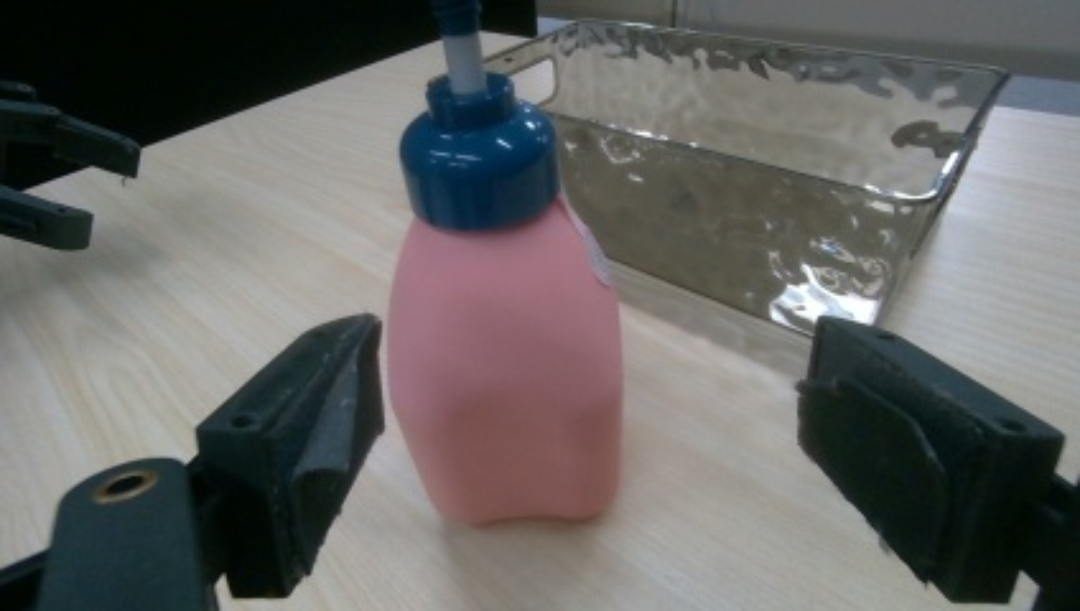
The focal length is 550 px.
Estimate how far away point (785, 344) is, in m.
0.24
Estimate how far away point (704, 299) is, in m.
0.27
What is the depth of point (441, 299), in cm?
13.6
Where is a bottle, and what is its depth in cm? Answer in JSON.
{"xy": [500, 255], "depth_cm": 13.2}
